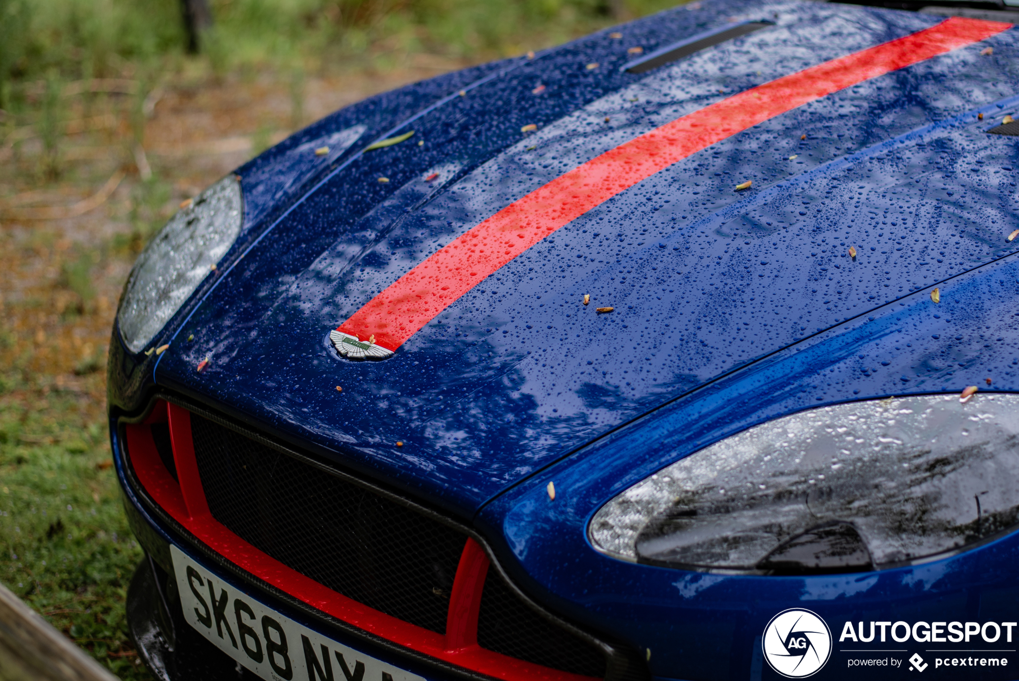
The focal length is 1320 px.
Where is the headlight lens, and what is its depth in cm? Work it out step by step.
Location: (178, 262)
Edges: (123, 339), (236, 178)
Apparent size = sqrt((236 - 123)**2 + (339 - 178)**2) = 197 px
Real size ~ 34.9 cm
Depth = focal length * real size / apparent size = 1320 * 34.9 / 197 = 233.8 cm
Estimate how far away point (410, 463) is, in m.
1.789
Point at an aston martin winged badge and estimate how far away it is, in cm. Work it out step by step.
Location: (358, 347)
Edges: (329, 339), (391, 356)
Apparent size = sqrt((391 - 329)**2 + (356 - 339)**2) = 64 px
Real size ~ 9.5 cm
Depth = focal length * real size / apparent size = 1320 * 9.5 / 64 = 195.9 cm
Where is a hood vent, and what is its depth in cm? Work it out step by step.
Location: (691, 46)
Edges: (622, 68), (770, 21)
Apparent size = sqrt((770 - 622)**2 + (68 - 21)**2) = 155 px
Real size ~ 30.3 cm
Depth = focal length * real size / apparent size = 1320 * 30.3 / 155 = 258.0 cm
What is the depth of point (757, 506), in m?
1.705
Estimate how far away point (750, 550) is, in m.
1.688
